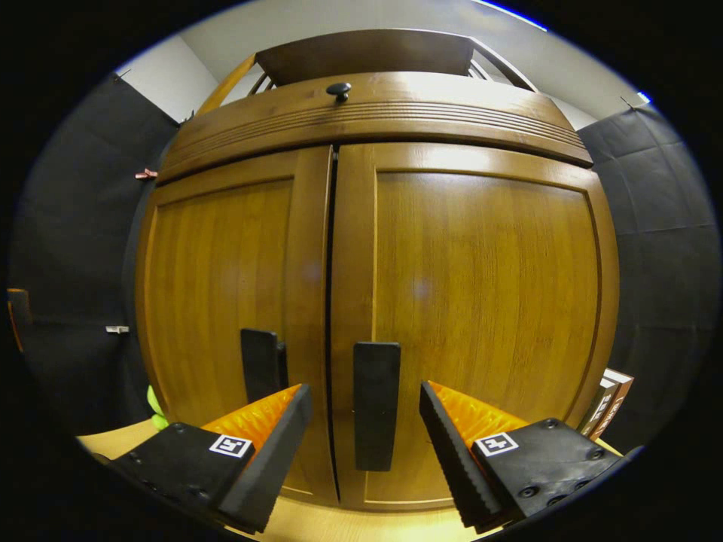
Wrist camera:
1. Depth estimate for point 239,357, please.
Roughly 20.9 centimetres from the viewpoint.
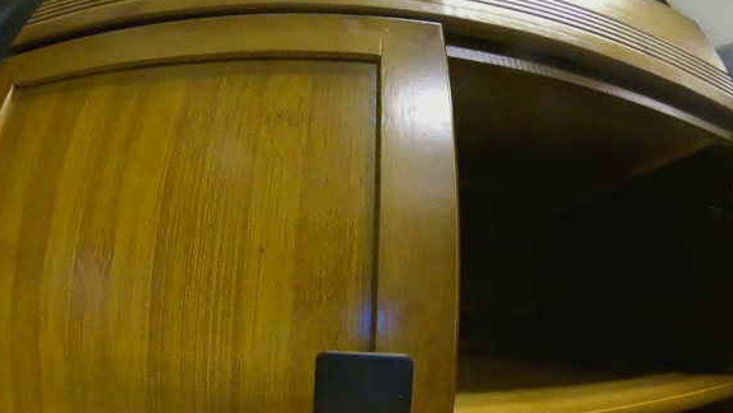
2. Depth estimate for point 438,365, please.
Roughly 15.3 centimetres from the viewpoint.
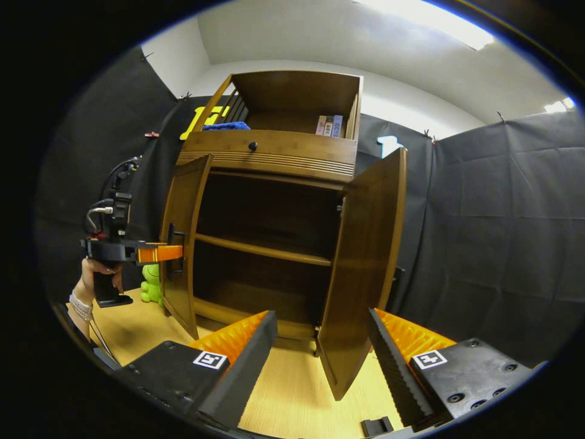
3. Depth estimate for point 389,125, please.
Roughly 118.2 centimetres from the viewpoint.
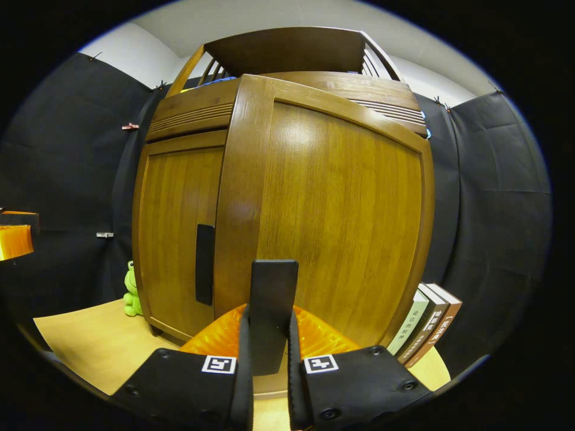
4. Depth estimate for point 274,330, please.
Roughly 11.4 centimetres from the viewpoint.
